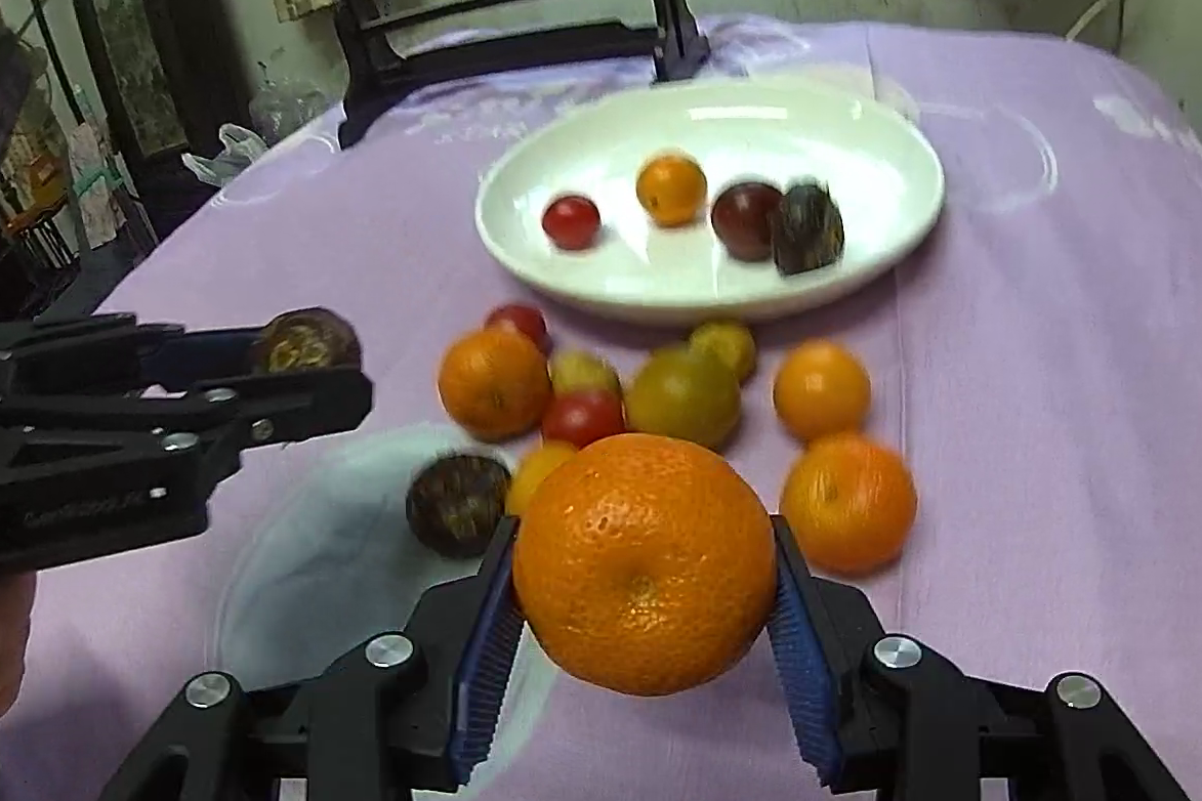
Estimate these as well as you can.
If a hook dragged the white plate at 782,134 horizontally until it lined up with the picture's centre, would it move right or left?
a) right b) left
b
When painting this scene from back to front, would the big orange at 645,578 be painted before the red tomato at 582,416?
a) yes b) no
b
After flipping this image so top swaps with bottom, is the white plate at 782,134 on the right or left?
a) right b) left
a
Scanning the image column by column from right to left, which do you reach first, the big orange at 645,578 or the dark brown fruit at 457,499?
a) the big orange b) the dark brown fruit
a
